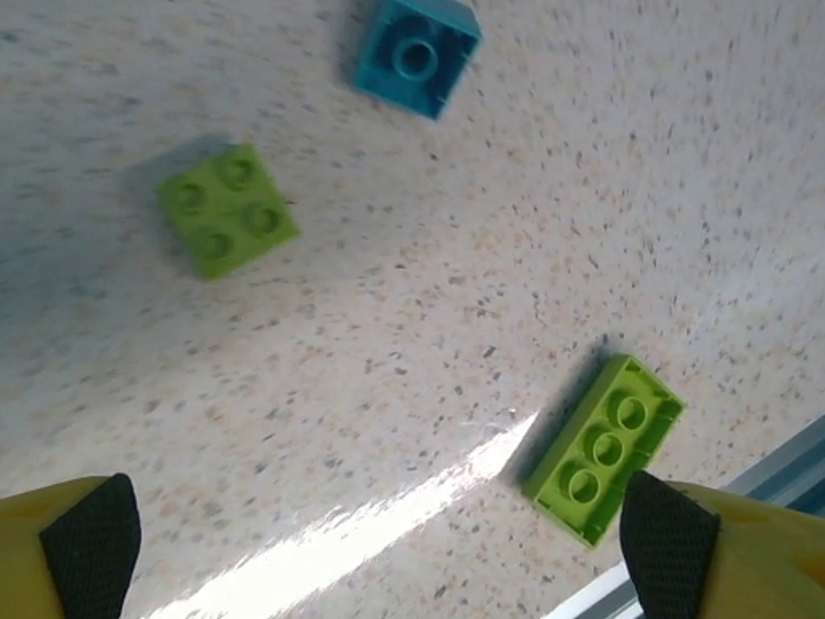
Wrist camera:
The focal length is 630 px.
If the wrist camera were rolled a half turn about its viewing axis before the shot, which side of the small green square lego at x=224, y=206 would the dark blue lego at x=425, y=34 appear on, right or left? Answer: left
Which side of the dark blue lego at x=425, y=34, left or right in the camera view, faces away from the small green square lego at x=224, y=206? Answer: right
